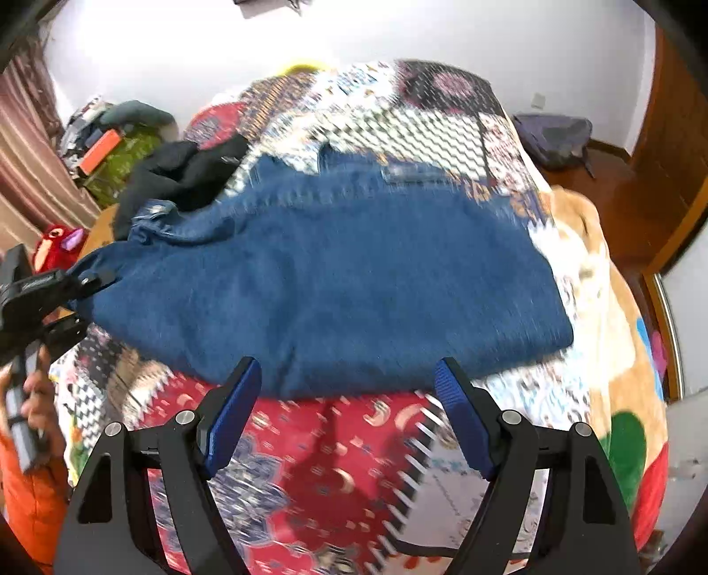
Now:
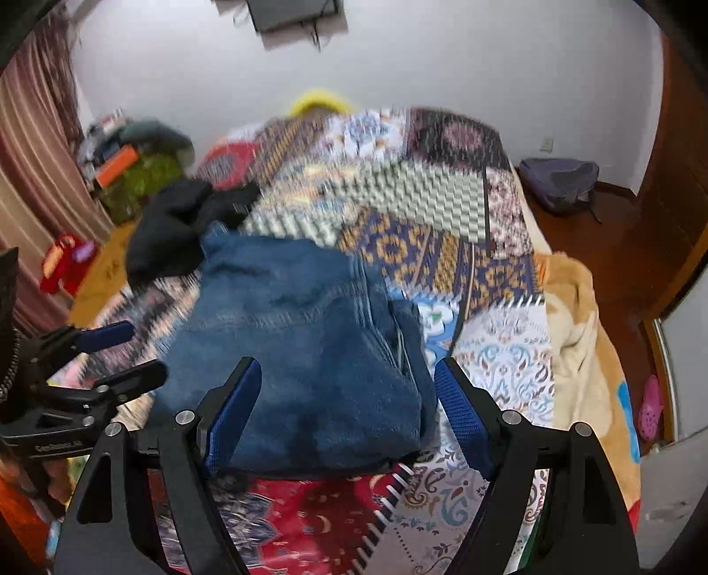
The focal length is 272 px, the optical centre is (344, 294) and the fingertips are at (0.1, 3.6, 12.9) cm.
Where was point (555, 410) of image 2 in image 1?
[585, 334]
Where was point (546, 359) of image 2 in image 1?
[566, 283]
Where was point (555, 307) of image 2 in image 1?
[566, 234]
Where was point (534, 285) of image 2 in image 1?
[543, 214]
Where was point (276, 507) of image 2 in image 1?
[287, 467]
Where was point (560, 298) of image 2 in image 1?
[570, 227]
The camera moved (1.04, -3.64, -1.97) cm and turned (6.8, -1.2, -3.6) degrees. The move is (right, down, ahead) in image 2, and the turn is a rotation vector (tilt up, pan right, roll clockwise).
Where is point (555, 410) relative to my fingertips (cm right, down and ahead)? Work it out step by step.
Match in image 1: (585, 334)
Lens distortion: too large to triangulate
Depth ≈ 14.7 cm
Right of the camera ≈ 16.2 cm
Down from the camera ≈ 8.9 cm
Offset = (right, down, depth) - fingertips = (16.2, 8.9, 14.7) - (0.1, 3.6, 12.9) = (16.1, 5.3, 1.8) cm
Between the fingers? no
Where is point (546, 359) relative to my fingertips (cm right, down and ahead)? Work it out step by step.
Match in image 1: (566, 283)
Lens distortion: too large to triangulate
Depth ≈ 18.2 cm
Right of the camera ≈ 17.5 cm
Down from the camera ≈ 5.6 cm
Offset = (right, down, depth) - fingertips = (17.5, 5.6, 18.2) - (0.1, 3.6, 12.9) = (17.4, 2.0, 5.3) cm
Between the fingers? no
